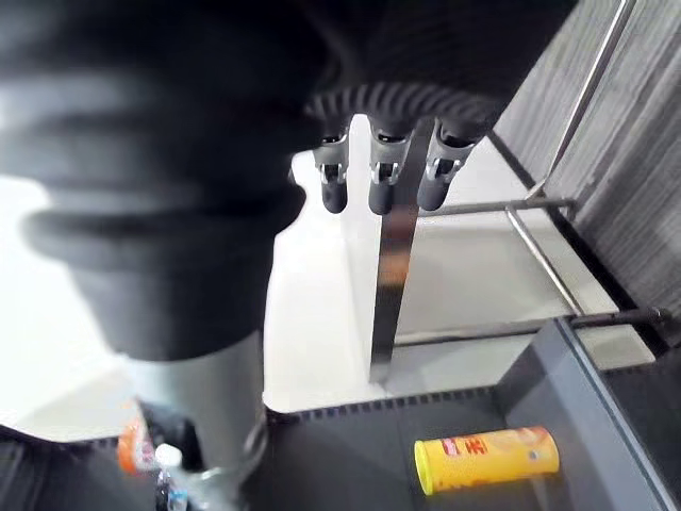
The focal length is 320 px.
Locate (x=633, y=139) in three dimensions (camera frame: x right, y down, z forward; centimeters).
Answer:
(71.5, -30.6, 74.8)

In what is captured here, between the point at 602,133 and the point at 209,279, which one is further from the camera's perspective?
the point at 602,133

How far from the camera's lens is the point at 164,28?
41 mm

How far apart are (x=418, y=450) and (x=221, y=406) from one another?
37.5 cm

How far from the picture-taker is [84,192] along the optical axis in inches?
2.64

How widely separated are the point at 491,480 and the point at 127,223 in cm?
48.3

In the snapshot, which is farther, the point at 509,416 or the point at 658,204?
the point at 658,204

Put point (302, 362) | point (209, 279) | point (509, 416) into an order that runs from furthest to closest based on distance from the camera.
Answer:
point (302, 362) → point (509, 416) → point (209, 279)

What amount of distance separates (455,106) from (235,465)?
7.04 inches

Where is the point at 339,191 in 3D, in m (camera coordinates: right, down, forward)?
(0.004, -0.039, 0.163)

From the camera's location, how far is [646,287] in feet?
2.49

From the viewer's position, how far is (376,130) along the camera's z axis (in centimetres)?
12.2

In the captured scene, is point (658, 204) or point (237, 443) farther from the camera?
point (658, 204)

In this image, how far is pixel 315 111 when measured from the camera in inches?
2.52

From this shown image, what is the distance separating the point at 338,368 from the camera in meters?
0.68

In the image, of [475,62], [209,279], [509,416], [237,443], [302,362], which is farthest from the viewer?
[302,362]

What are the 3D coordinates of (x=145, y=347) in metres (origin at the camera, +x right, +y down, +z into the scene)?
(-0.062, 0.026, 0.105)

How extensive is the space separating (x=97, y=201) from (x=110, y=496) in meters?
0.58

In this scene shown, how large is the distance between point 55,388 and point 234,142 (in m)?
0.89

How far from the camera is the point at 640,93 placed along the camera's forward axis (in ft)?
2.36

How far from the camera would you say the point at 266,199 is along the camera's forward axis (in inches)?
3.47

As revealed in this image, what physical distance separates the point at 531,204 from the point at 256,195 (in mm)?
1107

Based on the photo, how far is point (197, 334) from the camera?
0.345 ft
